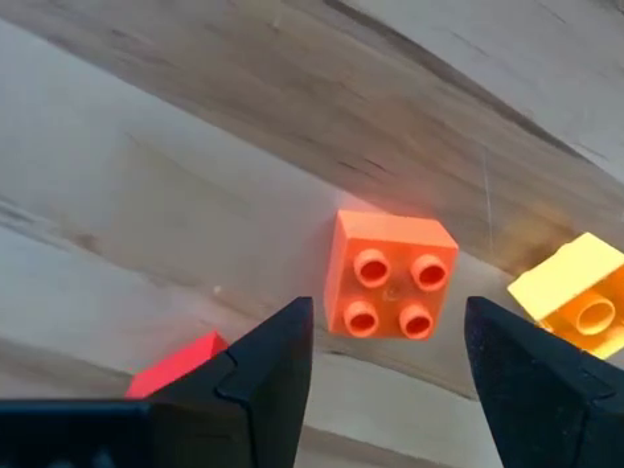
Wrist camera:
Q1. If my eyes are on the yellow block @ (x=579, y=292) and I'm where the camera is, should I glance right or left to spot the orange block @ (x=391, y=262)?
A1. left

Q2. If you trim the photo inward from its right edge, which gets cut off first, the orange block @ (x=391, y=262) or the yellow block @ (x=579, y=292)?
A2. the yellow block

